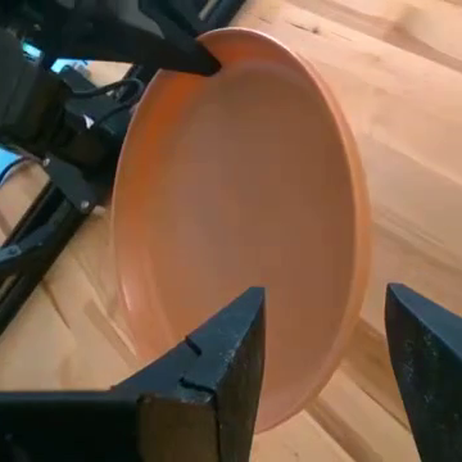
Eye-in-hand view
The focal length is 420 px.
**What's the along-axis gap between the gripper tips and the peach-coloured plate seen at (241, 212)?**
Around 96 mm.

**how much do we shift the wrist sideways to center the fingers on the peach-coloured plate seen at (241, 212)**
33 mm left.

